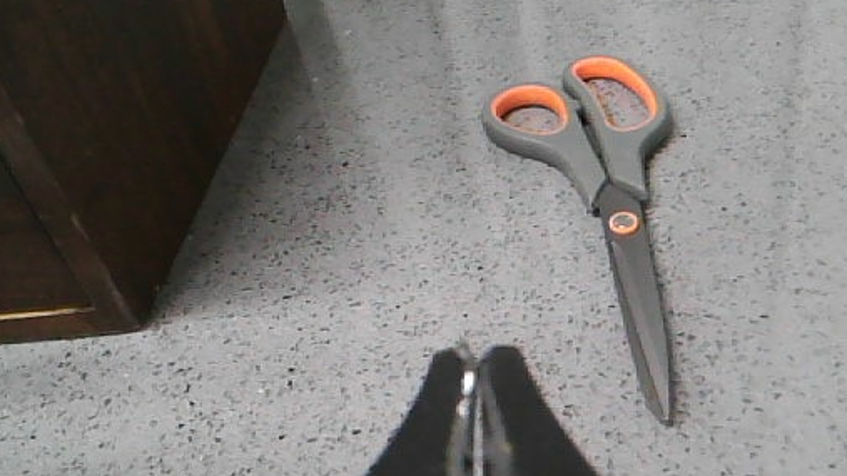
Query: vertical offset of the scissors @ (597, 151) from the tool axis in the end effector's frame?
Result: Down by 0.038 metres
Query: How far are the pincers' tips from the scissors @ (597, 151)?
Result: Around 0.241 metres
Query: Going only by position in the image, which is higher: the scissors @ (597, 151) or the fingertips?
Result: The scissors @ (597, 151)
